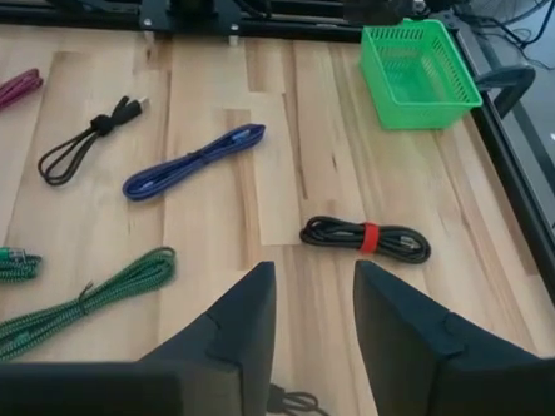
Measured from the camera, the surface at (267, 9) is 547 mm away.
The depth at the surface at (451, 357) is 60 mm.
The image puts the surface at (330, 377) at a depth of 346 mm.
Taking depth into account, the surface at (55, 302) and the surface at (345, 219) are 280 mm apart.
